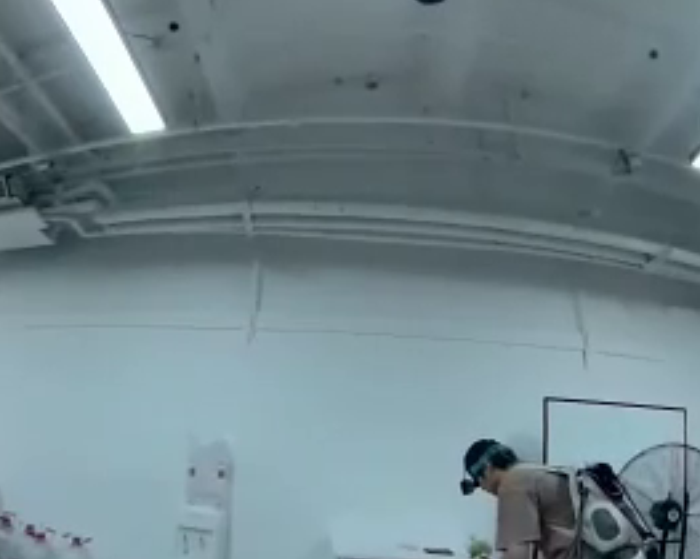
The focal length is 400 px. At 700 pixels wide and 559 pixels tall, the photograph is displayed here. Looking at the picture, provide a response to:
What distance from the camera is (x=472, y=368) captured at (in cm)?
301.7

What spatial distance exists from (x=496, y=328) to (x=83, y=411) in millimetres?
3299

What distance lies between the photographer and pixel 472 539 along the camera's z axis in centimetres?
244.8

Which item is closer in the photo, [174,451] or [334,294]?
[174,451]

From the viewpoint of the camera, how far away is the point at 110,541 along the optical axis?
2.111m

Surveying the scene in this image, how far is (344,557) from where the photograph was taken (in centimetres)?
180.6

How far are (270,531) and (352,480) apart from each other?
67.5 centimetres

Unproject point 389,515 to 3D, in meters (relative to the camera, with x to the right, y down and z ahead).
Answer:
(0.341, 1.554, 2.465)

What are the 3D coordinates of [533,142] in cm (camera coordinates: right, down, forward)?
(141.2, -107.9, 321.6)

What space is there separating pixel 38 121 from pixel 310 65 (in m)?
2.057

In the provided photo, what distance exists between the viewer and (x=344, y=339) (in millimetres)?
3022

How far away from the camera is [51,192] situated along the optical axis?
2793mm

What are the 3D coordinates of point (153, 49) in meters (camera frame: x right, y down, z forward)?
(-1.234, -1.678, 2.559)

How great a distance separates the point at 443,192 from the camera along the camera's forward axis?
11.371ft

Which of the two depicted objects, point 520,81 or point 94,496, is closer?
point 94,496

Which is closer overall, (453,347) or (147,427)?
(147,427)

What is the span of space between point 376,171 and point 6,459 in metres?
3.881

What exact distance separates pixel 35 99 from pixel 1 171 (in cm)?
64.4

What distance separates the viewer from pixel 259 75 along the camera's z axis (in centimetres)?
298.3

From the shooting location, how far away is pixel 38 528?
1913 mm

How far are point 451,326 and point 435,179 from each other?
1186 mm
